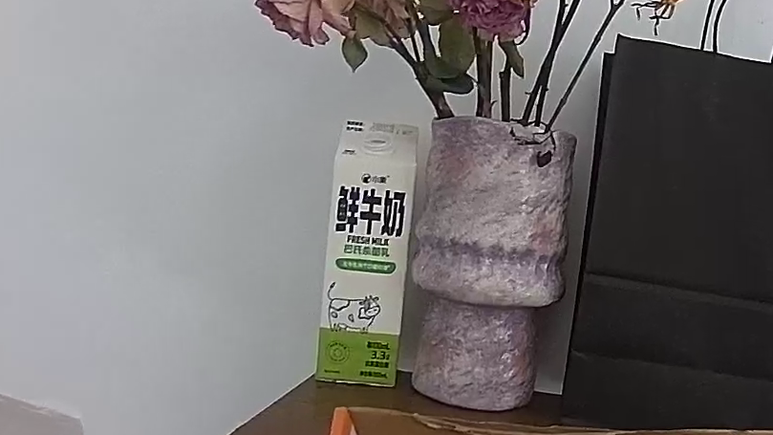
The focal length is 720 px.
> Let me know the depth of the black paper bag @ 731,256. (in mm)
Somewhere near 541 mm.
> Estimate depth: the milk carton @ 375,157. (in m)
Its depth is about 0.608 m.
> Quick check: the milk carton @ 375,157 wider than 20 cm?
nope
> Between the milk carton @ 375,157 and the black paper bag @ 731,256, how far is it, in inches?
About 12.2 in.
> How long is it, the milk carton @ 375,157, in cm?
Somewhere around 23.0 cm.
